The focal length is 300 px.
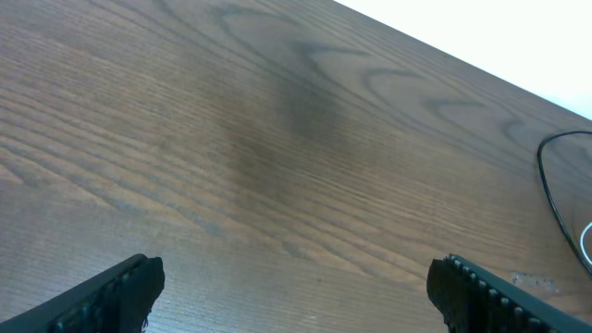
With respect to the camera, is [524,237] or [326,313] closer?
[326,313]

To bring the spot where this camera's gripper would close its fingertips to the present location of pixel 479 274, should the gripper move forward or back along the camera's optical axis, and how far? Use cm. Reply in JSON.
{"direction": "back", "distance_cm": 2.0}

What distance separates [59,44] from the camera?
0.301m

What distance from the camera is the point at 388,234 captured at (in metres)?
0.352

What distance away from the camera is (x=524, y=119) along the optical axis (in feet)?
1.558

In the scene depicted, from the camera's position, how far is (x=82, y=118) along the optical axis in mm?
289

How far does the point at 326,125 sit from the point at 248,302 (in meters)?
0.214

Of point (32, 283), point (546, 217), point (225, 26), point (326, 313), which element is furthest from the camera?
point (546, 217)

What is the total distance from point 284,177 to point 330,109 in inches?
4.22

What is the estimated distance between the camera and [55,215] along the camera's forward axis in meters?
0.262

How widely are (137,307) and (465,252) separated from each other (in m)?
0.398

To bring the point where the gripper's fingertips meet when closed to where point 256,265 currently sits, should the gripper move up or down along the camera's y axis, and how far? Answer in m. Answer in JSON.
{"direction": "down", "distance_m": 0.065}

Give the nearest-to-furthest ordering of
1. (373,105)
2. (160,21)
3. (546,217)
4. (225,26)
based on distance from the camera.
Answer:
(160,21) < (225,26) < (373,105) < (546,217)

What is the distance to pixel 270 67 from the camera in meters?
0.364

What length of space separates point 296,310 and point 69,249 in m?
0.214

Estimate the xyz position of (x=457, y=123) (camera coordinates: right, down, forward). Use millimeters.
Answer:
(228, -62, 430)

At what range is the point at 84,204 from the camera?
0.271 m

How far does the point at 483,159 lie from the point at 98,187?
1.560 ft

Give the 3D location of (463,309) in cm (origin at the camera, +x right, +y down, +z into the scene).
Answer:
(4.2, 3.7, 7.6)

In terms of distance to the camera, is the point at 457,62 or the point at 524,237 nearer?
the point at 524,237

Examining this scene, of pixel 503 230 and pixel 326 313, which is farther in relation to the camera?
pixel 503 230

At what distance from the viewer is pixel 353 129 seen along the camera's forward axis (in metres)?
0.376

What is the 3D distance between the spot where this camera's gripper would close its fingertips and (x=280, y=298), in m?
0.227

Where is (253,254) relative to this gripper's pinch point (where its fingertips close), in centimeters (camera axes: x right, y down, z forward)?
(-4.4, 5.5, 20.7)

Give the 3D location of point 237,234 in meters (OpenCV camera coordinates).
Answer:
(-0.062, 0.068, 0.303)

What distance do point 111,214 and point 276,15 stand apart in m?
0.301

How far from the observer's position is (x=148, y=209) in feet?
0.937
